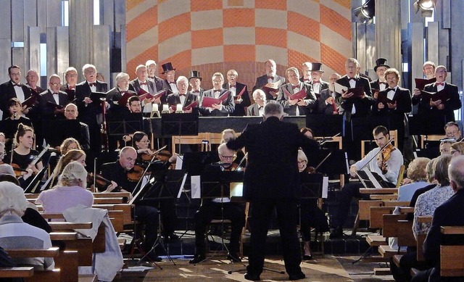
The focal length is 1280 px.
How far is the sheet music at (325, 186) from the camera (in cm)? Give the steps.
Edge pixels: (325, 176), (324, 198)
True size: about 21.0 cm
Apparent size = sqrt((325 - 324)^2 + (198 - 176)^2) = 22 px
Depth = focal length * true size / apparent size = 1280 * 21.0 / 22 = 1221.8 cm
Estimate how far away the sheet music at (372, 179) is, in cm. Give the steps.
Edge pixels: (364, 167), (379, 188)
True size: about 25.4 cm
Apparent size = sqrt((379 - 364)^2 + (188 - 167)^2) = 26 px
Depth = focal length * true size / apparent size = 1280 * 25.4 / 26 = 1250.5 cm
